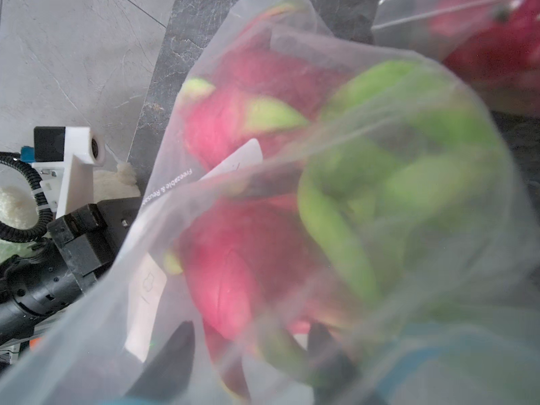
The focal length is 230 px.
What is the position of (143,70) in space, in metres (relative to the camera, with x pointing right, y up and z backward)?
(-0.253, 0.245, -0.433)

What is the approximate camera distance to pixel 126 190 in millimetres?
350

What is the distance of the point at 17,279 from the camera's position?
170 millimetres

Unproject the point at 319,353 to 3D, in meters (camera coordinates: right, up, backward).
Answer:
(0.017, -0.049, -0.081)

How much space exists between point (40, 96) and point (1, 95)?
0.151 feet

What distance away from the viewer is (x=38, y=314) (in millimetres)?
171

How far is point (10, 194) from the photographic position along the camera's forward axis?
233mm

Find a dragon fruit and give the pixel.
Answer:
[240,270]

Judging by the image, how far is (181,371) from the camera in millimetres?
76

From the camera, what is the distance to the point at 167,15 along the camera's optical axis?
0.41 metres

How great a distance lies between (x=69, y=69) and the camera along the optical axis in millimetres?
359

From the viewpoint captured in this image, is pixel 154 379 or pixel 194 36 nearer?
pixel 154 379

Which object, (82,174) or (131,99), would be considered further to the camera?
(131,99)

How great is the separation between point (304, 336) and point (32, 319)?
223 millimetres

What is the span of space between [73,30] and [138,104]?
0.14m

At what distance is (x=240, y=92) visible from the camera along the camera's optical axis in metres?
0.14

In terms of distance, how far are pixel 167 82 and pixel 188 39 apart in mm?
68

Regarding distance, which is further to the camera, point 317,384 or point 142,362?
point 142,362
